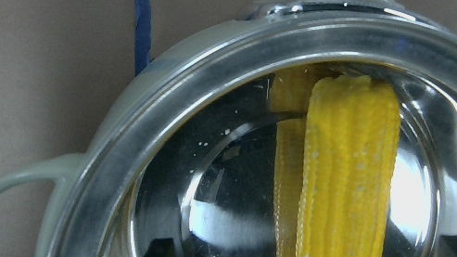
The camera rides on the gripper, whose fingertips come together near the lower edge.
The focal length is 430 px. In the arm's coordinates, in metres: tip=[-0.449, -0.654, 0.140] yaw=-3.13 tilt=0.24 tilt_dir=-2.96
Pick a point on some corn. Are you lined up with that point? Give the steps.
Corn: at (352, 121)
Where the gripper would land: (250, 176)
Error right in the picture ≈ 0.038 m
Error up in the picture ≈ 0.041 m
Picture right, in the arm's axes = (cos(yaw), sin(yaw)) = (cos(-3.13), sin(-3.13)) = (-1.000, -0.012)
Picture up, in the arm's axes = (-sin(yaw), cos(yaw)) = (0.012, -1.000)
Move = error right × picture right + error up × picture up = 0.038 × (-1.000, -0.012) + 0.041 × (0.012, -1.000) = (-0.038, -0.041) m
Goal = tip + move = (-0.449, -0.654) + (-0.038, -0.041) = (-0.487, -0.695) m
Length of the move = √((-0.038)² + (-0.041)²) = 0.056 m
Lined up (within 0.02 m)? 0.056 ≥ 0.02, so no
